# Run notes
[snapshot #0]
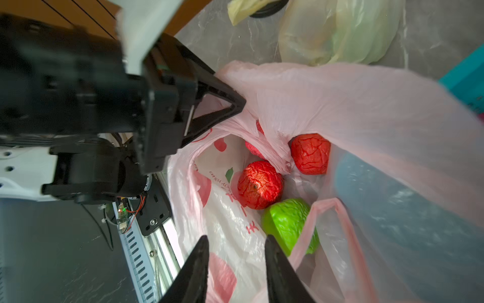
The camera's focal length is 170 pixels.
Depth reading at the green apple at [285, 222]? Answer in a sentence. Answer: The green apple at [285, 222] sits 0.210 metres from the camera.
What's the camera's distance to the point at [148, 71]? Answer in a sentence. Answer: In camera coordinates, the point at [148, 71] has a depth of 0.096 metres.
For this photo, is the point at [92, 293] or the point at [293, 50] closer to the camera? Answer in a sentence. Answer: The nearer to the camera, of the point at [92, 293] and the point at [293, 50], is the point at [293, 50].
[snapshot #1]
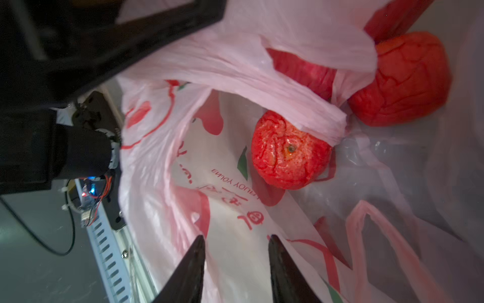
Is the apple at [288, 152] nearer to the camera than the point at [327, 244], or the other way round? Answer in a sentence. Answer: Of the point at [327, 244] and the apple at [288, 152], the camera is closer to the apple at [288, 152].
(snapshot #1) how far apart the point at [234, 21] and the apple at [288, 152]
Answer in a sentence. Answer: The segment joining the point at [234, 21] and the apple at [288, 152] has a length of 0.083 metres.
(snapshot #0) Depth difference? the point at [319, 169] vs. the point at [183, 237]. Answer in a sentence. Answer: The point at [319, 169] sits deeper in the scene than the point at [183, 237], by 0.055 metres.
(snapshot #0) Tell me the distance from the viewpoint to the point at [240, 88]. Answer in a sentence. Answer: The point at [240, 88] sits 0.164 metres from the camera.
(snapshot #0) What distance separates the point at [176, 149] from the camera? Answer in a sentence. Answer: The range from the camera to the point at [176, 149] is 0.128 metres.
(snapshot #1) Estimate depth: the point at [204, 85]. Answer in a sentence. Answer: The point at [204, 85] lies at roughly 0.095 metres from the camera.
